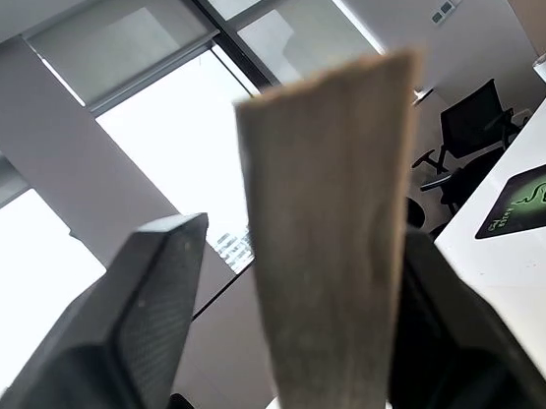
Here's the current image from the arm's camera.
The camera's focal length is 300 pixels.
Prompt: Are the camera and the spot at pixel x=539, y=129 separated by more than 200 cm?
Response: No.

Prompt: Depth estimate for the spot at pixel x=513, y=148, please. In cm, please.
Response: 96.5 cm.

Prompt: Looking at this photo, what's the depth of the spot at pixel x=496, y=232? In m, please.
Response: 0.683 m.

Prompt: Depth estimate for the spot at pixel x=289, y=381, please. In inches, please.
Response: 2.9 in.

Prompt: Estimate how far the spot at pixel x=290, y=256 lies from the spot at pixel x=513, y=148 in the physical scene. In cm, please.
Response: 119.6 cm.

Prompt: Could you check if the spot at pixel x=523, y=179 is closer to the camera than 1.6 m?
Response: Yes.

